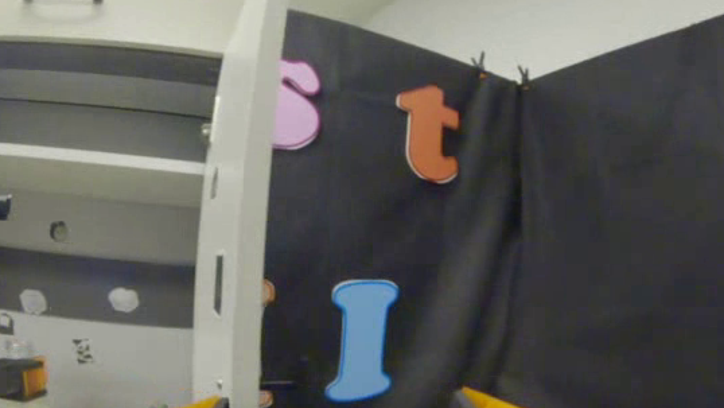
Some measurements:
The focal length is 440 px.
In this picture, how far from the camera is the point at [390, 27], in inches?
About 76.7 in.
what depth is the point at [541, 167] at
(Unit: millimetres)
The camera is 1055 mm from the point at [541, 167].
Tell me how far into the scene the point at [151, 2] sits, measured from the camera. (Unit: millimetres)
Estimated at 437 mm.
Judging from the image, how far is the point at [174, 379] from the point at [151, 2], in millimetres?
Looks like 663 mm.
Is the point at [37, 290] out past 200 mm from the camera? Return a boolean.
true
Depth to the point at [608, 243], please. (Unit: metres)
About 0.855 m from the camera.
